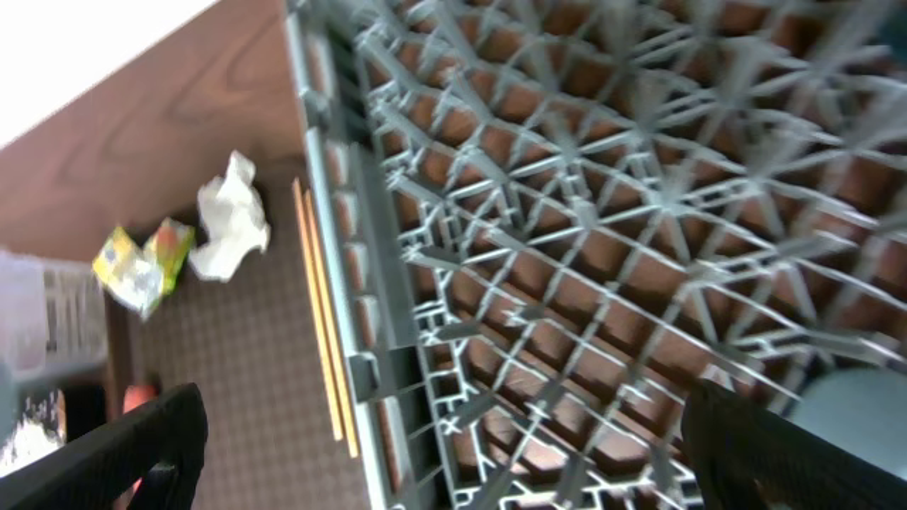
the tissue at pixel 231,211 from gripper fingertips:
410mm
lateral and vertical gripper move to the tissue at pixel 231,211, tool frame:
left by 211mm and down by 76mm
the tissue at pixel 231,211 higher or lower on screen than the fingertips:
higher
